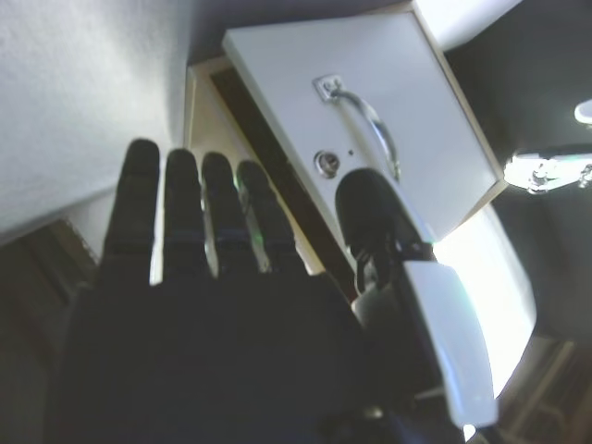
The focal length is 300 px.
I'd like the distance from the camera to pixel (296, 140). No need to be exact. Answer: 23 cm from the camera.
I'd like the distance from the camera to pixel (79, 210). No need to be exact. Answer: 39 cm from the camera.
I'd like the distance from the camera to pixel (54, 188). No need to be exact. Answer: 30 cm from the camera.
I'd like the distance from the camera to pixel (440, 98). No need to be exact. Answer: 35 cm from the camera.
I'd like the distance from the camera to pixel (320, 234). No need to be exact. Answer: 26 cm from the camera.
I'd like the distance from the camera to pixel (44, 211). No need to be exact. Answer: 33 cm from the camera.
